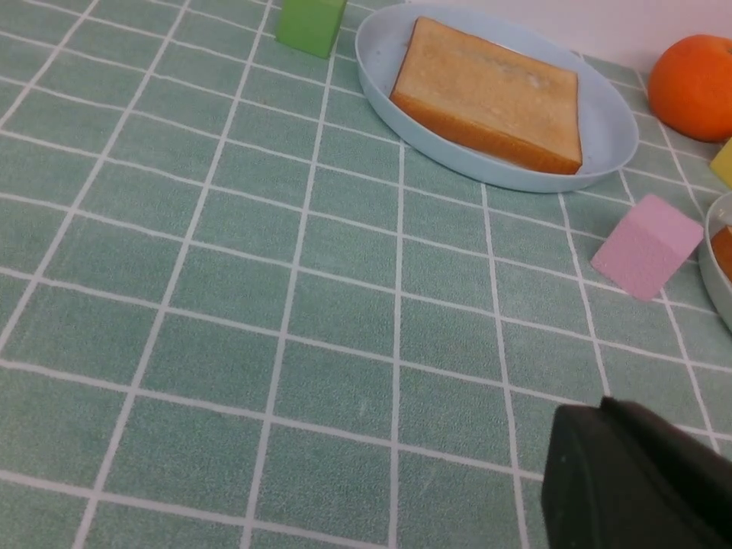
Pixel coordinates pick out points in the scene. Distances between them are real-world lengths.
Between point (87,258) and point (278,515), the distance is 5.1 inches.
The camera sees point (278,515) at a depth of 8.6 inches.
Point (624,117) and point (702,342) differ in depth, and the closer of them is point (702,342).
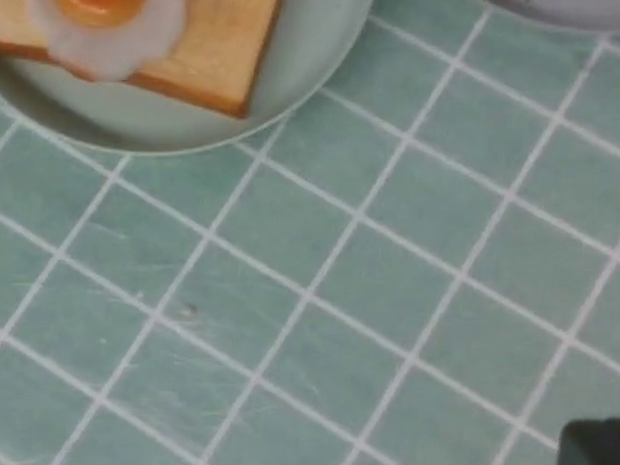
Between point (5,16) and point (146,70), the distance is 2.6 inches.
The camera sees point (43,201) at a depth of 16.8 inches.
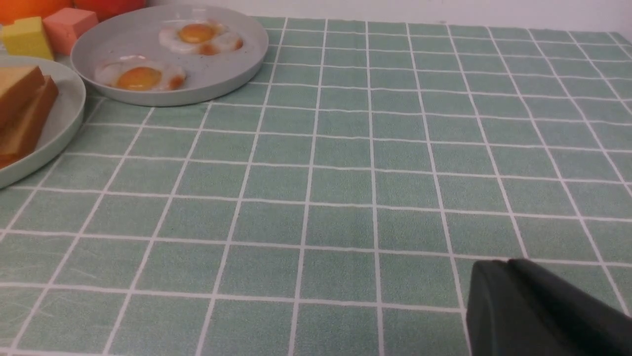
Between point (179,115) and point (598,126), the distance is 14.3 inches.
The camera sees point (179,115) at a depth of 15.3 inches.
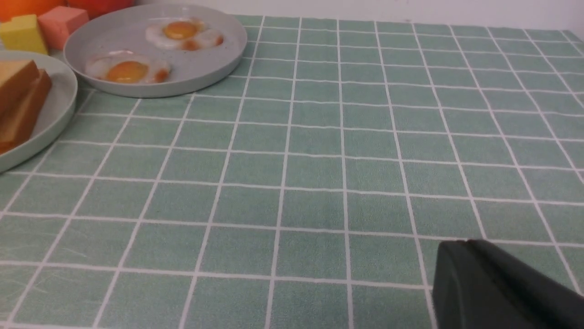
Between point (7,202) and point (570,261), the distance is 15.4 inches.
The camera sees point (329,127) at a depth of 14.7 inches.
